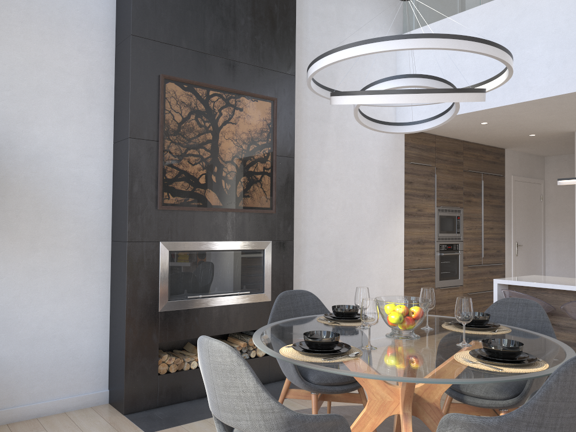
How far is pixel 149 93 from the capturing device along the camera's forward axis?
3.70 m

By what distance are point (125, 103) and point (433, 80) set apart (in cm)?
229

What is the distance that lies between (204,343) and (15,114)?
2452mm

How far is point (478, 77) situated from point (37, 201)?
4.13 metres

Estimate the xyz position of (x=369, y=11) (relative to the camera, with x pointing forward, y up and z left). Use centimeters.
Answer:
(562, 226, -91)

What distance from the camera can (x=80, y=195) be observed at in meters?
3.70

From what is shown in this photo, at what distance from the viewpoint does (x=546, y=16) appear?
4.54 meters

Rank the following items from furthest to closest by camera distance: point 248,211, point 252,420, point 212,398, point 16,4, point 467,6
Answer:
point 467,6 > point 248,211 > point 16,4 > point 212,398 > point 252,420

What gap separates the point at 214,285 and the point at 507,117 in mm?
3519

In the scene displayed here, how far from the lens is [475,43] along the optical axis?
2.11 metres

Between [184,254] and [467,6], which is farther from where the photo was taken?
[467,6]

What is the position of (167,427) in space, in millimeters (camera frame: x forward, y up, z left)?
(3346, -1382, 789)

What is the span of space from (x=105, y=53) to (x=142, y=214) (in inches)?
49.7

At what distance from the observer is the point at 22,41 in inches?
137

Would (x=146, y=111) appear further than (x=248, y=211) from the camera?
No

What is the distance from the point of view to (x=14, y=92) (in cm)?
344

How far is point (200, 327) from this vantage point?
393 centimetres

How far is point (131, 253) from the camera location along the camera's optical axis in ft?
11.8

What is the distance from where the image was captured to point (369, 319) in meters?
2.25

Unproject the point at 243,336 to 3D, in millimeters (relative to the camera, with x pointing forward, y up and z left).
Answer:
(4280, -1013, 374)

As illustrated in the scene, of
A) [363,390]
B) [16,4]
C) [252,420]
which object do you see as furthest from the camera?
[16,4]

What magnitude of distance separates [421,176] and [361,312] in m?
4.18

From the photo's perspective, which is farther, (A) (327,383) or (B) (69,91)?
(B) (69,91)
